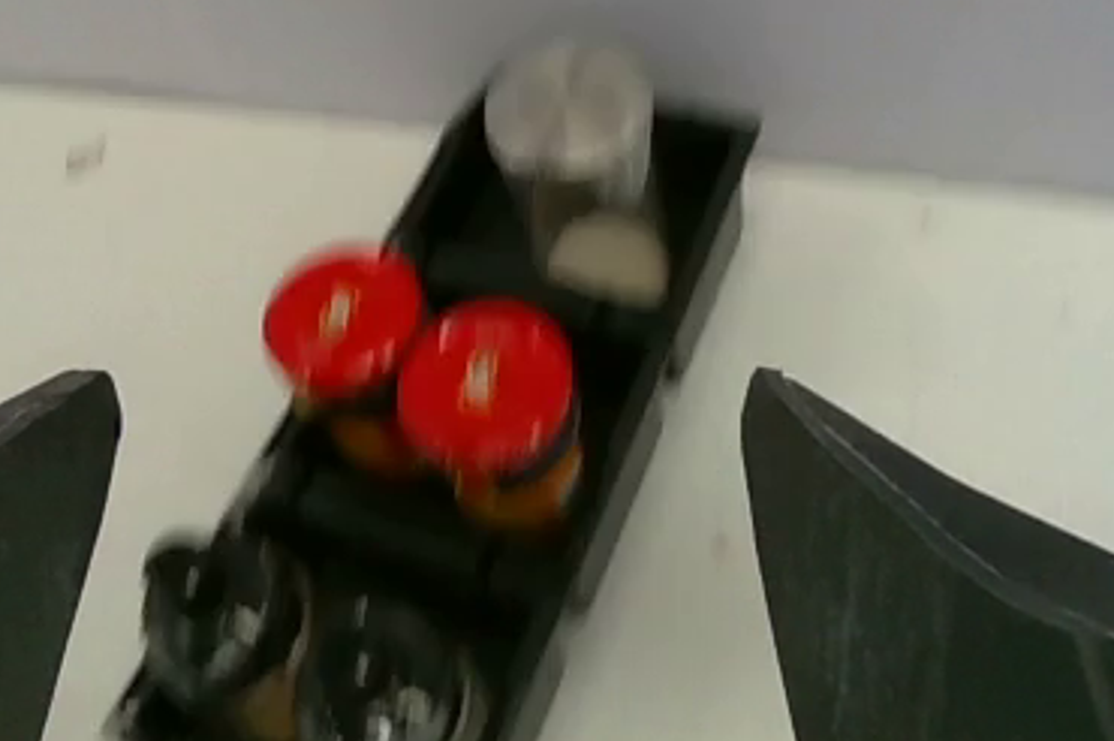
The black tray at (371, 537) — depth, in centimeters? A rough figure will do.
I'd say 48 centimeters.
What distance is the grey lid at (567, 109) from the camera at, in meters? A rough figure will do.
It's about 0.49 meters away.
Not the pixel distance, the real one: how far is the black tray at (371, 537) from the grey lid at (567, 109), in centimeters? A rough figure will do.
The distance is about 19 centimeters.
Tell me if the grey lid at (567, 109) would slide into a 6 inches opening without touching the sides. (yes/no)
Yes.
